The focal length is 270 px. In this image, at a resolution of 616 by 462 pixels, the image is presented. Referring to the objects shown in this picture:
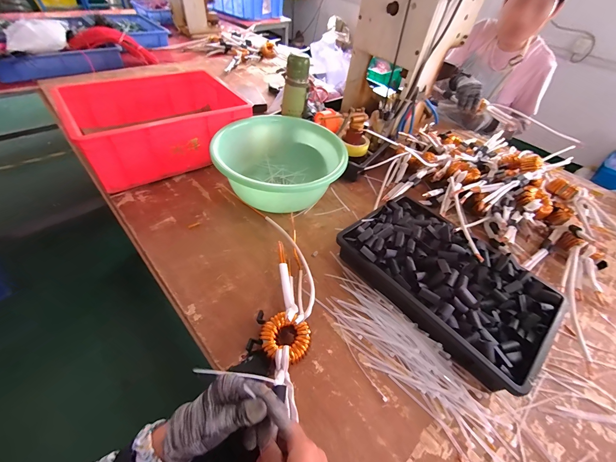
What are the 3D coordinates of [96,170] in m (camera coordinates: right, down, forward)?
(-0.439, -0.127, 0.562)

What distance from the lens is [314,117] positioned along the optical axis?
34.37 inches

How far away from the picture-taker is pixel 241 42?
4.468 ft

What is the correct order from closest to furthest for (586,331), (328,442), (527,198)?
(328,442), (586,331), (527,198)

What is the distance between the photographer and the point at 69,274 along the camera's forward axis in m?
1.319

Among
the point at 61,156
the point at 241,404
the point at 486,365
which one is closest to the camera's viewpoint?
the point at 241,404

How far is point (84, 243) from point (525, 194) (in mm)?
1786

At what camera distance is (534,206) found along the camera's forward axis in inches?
24.38

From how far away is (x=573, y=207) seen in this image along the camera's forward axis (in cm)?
66.0

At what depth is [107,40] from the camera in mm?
1086

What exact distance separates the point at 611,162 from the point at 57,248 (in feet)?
10.672

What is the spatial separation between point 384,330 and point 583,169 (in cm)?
250.8

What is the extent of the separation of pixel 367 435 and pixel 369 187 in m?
0.560

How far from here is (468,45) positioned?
105.6cm

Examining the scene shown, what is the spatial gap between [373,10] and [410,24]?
0.422ft

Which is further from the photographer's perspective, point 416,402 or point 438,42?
point 438,42

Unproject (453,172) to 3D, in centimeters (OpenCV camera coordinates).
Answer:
(37.8, -15.2, 70.4)

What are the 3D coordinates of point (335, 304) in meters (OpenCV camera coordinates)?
(0.050, 0.135, 0.497)

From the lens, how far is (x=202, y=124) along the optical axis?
2.113 feet

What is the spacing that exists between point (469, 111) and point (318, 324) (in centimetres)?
91.8

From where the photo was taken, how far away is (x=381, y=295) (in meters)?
0.511

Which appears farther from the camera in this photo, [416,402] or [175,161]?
[175,161]

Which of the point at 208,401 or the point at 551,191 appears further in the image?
the point at 551,191
